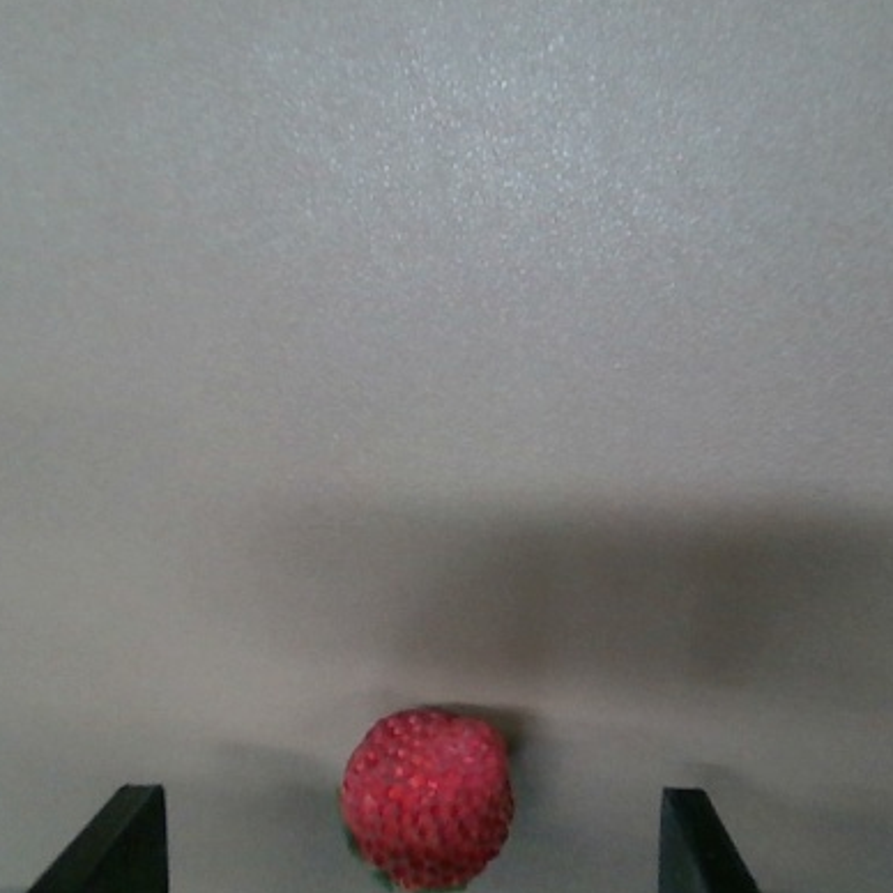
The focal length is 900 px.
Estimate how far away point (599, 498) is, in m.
0.158
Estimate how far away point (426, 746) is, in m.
0.151
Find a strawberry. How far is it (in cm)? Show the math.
Position in the image: (424, 792)
Edge pixels: (426, 710), (426, 891)
Apparent span = 891 − 710 = 181 px
Actual span ≈ 3.0 cm
Distance from the camera = focal length × actual span ÷ apparent span = 900 × 3.0 ÷ 181 = 14.9 cm
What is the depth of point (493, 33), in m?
0.152
